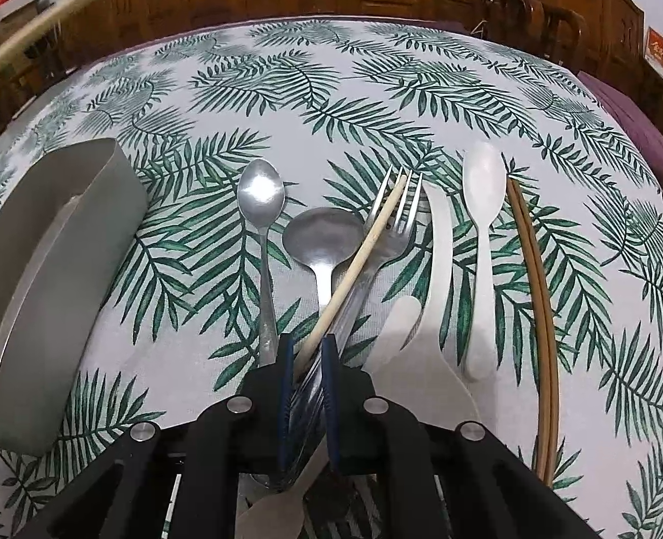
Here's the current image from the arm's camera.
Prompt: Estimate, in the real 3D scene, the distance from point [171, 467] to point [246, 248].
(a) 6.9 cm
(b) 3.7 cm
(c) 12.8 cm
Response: (c) 12.8 cm

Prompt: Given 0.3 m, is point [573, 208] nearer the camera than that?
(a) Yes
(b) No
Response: (a) Yes

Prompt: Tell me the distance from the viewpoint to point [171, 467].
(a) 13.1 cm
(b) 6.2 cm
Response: (b) 6.2 cm

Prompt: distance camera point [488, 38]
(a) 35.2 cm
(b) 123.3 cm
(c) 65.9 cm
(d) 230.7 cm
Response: (c) 65.9 cm

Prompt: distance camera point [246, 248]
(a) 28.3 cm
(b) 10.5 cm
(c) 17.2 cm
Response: (c) 17.2 cm

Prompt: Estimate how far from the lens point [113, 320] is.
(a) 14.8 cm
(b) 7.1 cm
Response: (a) 14.8 cm

